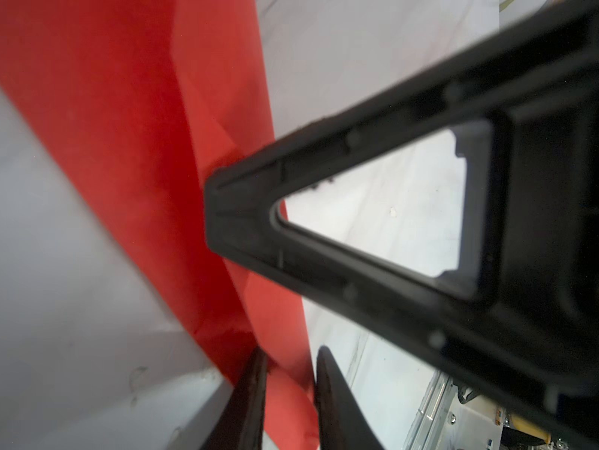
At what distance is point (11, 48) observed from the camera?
0.150 ft

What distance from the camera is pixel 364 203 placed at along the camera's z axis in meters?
0.148

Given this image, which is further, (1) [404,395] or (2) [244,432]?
(1) [404,395]

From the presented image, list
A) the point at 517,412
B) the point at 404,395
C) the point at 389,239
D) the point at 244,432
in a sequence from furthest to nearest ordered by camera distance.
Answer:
the point at 404,395 → the point at 389,239 → the point at 244,432 → the point at 517,412

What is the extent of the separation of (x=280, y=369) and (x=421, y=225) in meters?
0.171

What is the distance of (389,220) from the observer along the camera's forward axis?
0.172 m

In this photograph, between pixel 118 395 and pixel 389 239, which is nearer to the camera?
pixel 118 395

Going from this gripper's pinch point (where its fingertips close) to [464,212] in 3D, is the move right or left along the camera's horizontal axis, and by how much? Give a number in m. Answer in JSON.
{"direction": "right", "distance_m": 0.044}

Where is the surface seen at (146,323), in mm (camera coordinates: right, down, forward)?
(-43, 26, 70)

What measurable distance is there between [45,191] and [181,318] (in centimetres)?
4.5

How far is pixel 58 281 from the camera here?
56mm

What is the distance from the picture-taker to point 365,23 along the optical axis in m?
0.140

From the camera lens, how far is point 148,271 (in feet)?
0.224

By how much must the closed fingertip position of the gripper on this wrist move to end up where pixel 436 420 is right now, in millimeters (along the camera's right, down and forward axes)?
(145, 139, 174)

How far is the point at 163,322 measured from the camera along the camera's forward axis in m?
0.073

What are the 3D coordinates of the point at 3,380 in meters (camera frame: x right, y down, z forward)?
(-0.062, 0.030, 0.051)

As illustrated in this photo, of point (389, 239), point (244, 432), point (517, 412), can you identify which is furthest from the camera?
point (389, 239)

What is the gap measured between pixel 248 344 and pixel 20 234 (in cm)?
6.7

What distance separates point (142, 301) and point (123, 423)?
0.030m

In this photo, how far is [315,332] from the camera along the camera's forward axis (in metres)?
0.123

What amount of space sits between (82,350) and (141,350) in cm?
1.3

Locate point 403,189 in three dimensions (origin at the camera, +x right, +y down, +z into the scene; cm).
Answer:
(7.5, -2.4, 18.5)

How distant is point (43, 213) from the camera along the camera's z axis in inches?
2.09

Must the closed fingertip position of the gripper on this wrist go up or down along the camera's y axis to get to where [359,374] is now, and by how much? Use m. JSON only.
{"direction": "down", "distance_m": 0.035}

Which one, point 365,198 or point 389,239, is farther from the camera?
point 389,239

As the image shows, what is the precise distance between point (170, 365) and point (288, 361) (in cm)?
4.0

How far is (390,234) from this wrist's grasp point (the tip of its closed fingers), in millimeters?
111
